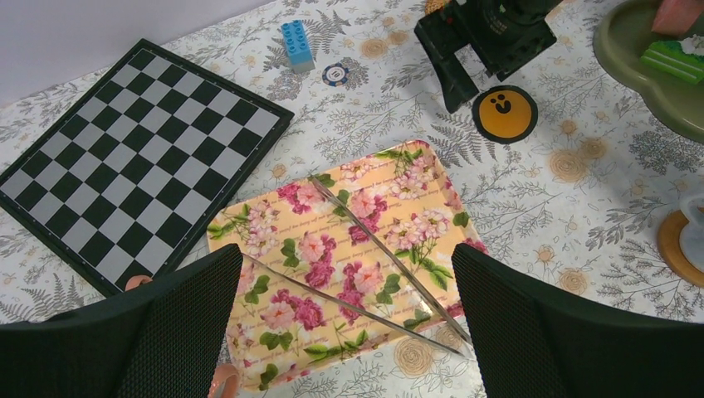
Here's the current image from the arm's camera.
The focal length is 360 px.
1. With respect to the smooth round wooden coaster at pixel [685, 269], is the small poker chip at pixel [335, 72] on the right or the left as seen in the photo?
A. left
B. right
A. left
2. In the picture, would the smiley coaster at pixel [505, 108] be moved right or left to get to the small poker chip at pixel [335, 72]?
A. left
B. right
A. left
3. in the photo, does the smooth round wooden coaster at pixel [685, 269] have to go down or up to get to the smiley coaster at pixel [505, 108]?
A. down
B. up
B. up
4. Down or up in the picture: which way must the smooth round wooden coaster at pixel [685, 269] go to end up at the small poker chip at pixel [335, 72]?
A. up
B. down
A. up
